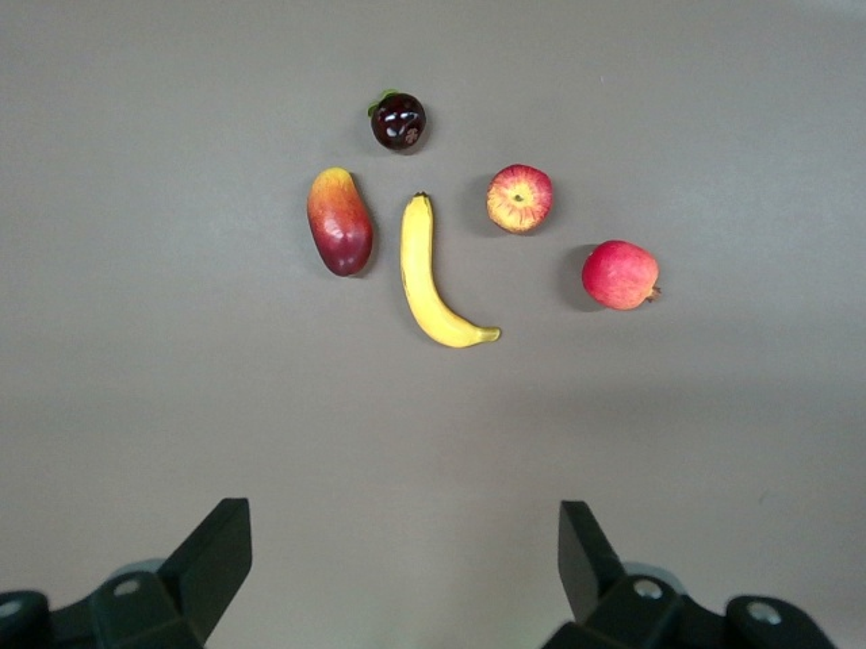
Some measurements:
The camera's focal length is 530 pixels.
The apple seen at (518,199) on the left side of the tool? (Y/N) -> N
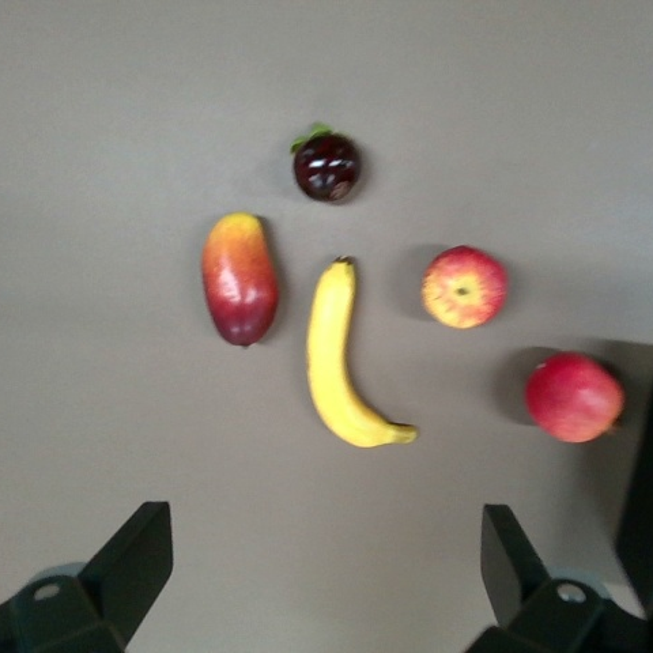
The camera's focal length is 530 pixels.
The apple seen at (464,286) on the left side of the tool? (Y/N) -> N
